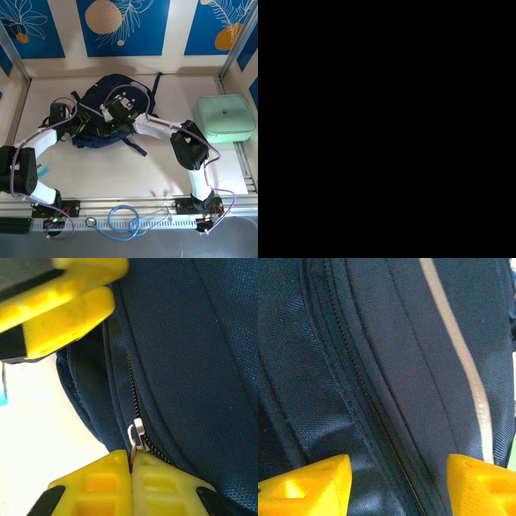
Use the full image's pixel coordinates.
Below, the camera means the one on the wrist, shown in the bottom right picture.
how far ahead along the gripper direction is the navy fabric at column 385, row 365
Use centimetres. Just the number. 1.6
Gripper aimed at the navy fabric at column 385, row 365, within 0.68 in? Nope
